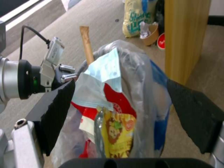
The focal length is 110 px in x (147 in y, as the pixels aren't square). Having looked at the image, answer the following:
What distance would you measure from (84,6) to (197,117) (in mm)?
2533

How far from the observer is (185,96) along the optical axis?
9.4 cm

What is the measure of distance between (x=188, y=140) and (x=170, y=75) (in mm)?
233

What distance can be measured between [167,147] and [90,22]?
1.575 meters

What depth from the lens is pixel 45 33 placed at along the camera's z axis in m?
1.950

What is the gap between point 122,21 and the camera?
135.2 cm

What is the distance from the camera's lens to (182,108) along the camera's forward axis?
99 mm

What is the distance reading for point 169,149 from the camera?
0.485 meters

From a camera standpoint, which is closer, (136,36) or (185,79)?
(185,79)

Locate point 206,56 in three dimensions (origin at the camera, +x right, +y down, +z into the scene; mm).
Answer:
(561, -122, 674)

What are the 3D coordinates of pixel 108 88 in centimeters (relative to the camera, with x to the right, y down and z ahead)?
(-0.7, 0.5, 18.6)

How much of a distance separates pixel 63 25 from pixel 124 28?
1370mm

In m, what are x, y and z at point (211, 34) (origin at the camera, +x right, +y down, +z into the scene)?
(0.667, -0.252, 0.757)

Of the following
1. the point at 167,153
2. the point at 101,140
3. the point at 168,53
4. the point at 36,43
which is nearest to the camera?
the point at 101,140

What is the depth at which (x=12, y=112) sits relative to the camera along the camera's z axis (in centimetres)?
95.9

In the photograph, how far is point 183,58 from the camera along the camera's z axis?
47.6 centimetres

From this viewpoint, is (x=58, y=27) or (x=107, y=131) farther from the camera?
(x=58, y=27)

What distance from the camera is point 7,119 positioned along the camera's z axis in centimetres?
92.4

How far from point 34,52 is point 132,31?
134.7cm

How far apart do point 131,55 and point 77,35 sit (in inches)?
59.54

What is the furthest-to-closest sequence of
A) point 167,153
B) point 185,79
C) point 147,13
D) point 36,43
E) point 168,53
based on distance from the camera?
1. point 36,43
2. point 147,13
3. point 185,79
4. point 167,153
5. point 168,53

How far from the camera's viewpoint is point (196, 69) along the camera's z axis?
2.132 ft

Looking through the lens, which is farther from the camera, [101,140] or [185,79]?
[185,79]
